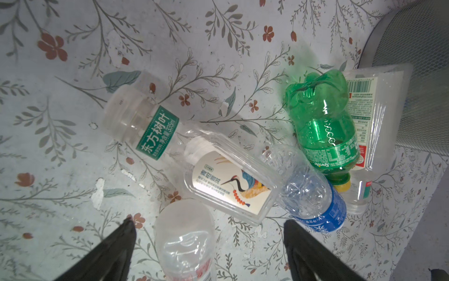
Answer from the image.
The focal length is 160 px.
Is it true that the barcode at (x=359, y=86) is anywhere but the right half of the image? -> No.
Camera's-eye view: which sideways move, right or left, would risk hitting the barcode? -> Right.
